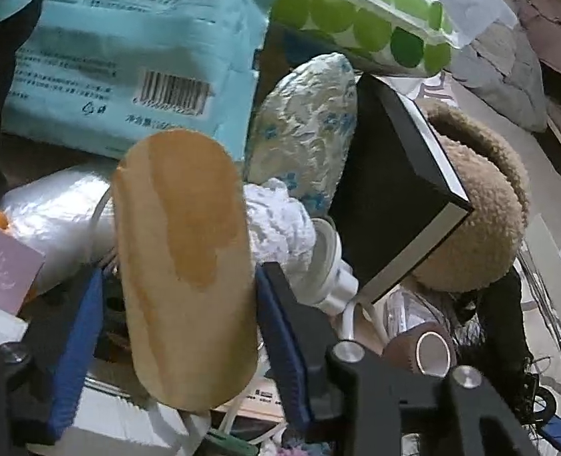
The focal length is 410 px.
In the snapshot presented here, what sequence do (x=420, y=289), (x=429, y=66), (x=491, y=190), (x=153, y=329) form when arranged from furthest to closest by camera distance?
(x=420, y=289) > (x=491, y=190) > (x=429, y=66) > (x=153, y=329)

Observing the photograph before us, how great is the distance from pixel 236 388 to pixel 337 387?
4.3cm

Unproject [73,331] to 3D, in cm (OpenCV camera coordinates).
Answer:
(-4.5, 2.5, 8.2)

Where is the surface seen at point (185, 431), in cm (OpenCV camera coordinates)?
(-2.3, 5.9, 10.5)

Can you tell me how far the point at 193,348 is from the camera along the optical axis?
0.107 m

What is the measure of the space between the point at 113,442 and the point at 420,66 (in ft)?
0.757

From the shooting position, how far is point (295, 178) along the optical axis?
7.54 inches

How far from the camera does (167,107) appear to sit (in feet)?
0.466

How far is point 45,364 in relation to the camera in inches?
2.79

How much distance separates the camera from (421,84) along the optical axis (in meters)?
0.641

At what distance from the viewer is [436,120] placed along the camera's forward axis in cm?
32.6

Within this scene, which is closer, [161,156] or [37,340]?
[37,340]

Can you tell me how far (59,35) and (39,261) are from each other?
0.301ft

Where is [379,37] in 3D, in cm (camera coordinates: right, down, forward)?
(5.8, -9.8, 20.0)

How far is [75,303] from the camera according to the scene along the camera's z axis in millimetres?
90

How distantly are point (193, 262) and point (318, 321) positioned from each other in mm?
36

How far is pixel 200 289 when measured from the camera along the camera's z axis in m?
0.107

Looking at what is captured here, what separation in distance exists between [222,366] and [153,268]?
1.34 inches

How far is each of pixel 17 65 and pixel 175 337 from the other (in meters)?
0.126

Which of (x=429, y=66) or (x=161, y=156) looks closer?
(x=161, y=156)

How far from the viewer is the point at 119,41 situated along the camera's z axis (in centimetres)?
13.5

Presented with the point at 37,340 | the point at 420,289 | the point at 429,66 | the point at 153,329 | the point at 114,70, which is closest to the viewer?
the point at 37,340

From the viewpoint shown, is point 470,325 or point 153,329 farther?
point 470,325
